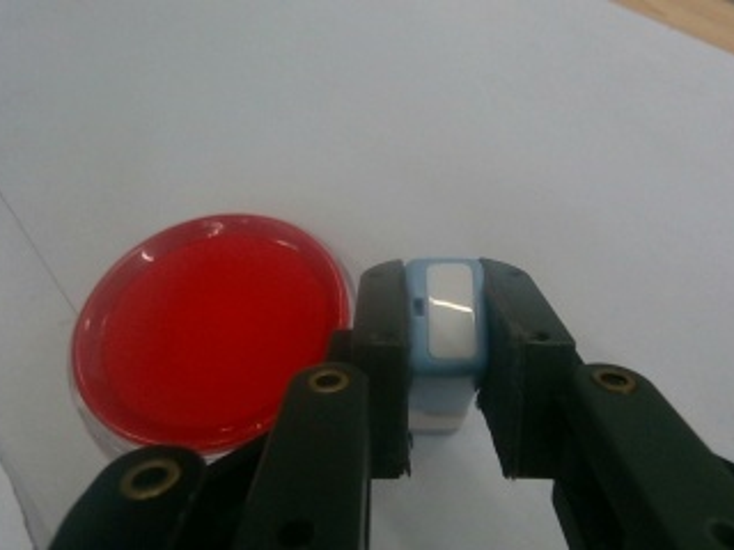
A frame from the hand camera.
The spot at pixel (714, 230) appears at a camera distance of 17.3 cm.
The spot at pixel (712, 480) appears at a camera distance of 5.0 cm.
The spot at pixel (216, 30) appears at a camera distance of 25.6 cm.
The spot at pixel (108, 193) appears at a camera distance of 19.3 cm.
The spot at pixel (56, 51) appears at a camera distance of 24.8 cm.
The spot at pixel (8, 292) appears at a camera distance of 16.9 cm.
